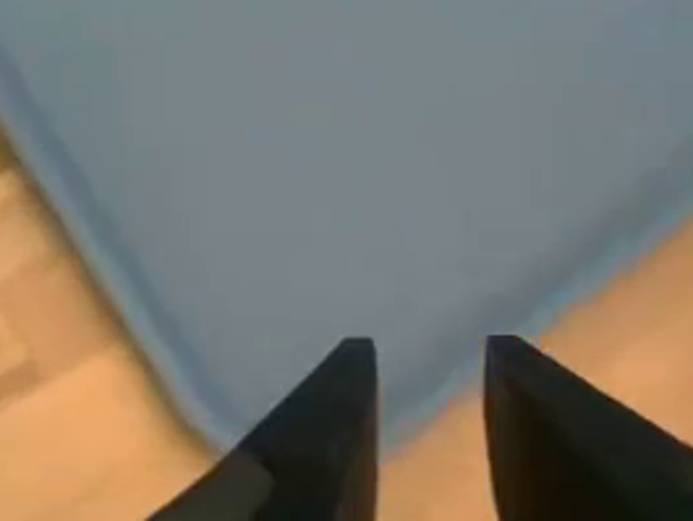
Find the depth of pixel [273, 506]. Approximately 0.063 metres.
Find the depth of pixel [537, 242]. Approximately 0.459 metres.
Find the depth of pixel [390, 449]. Approximately 0.381 metres.
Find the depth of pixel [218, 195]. Approximately 0.410 metres.
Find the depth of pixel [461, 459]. Approximately 0.416 metres.
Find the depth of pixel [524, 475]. Approximately 0.086 metres.
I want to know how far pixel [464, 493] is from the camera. Approximately 0.411 metres.
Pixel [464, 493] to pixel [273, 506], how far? Approximately 0.366 metres.
